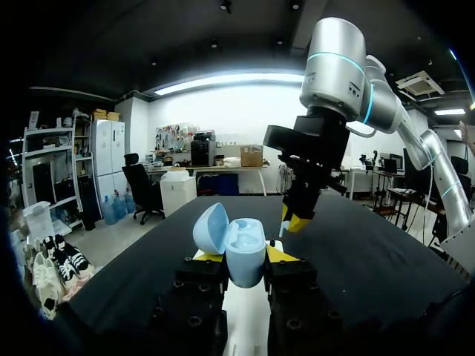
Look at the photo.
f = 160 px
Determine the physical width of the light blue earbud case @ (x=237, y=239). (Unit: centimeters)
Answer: roughly 2.4 centimeters
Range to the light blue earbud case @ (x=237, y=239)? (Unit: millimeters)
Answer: roughly 98 millimeters
